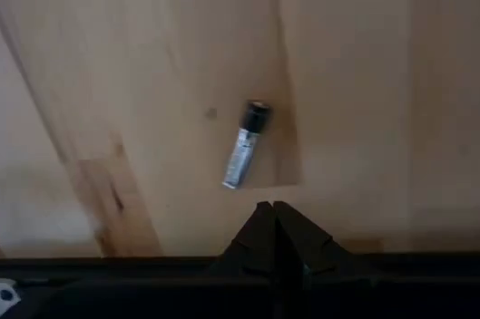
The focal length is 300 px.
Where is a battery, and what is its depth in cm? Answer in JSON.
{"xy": [245, 144], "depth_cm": 13.8}
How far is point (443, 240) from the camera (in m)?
0.141
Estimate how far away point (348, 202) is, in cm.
14.3
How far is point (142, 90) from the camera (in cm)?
14.1
